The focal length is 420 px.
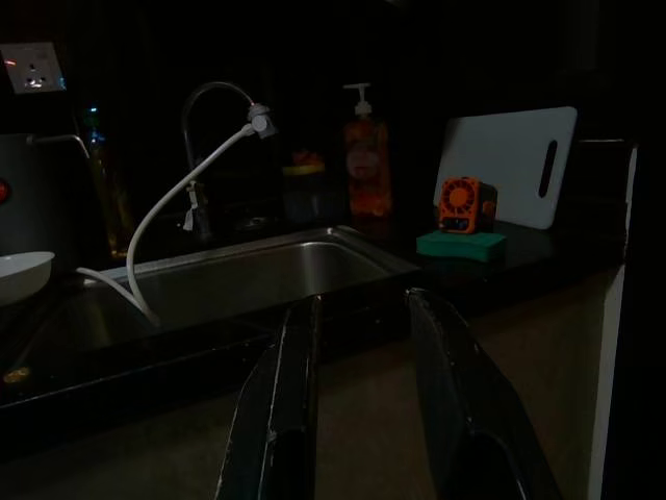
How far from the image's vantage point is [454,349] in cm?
8.0

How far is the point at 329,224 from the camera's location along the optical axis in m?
0.938

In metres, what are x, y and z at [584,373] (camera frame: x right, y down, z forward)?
(0.415, 0.222, 0.698)

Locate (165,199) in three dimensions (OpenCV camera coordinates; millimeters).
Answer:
(-294, -71, 732)

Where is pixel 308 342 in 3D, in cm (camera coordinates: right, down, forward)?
(-0.5, 2.0, 8.3)

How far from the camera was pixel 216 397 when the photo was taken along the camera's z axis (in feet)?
1.456

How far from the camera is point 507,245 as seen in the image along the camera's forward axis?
64.0 cm

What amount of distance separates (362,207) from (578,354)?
18.86 inches

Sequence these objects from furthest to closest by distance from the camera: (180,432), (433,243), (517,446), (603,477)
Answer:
(603,477) → (433,243) → (180,432) → (517,446)

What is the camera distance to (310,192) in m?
0.936

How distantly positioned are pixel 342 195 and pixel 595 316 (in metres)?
0.541

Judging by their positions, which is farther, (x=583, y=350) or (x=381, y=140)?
(x=381, y=140)

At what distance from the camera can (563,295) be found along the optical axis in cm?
62.3

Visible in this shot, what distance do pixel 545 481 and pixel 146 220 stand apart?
735 mm

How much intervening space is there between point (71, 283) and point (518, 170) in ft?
2.722

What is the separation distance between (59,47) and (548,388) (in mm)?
1044

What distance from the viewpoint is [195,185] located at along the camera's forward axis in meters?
0.848

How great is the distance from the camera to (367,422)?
541 mm

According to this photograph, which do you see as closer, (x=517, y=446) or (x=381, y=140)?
(x=517, y=446)

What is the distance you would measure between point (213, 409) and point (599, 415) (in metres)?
0.668

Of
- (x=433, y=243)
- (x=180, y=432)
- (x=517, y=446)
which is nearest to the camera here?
(x=517, y=446)

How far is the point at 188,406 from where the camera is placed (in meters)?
0.441
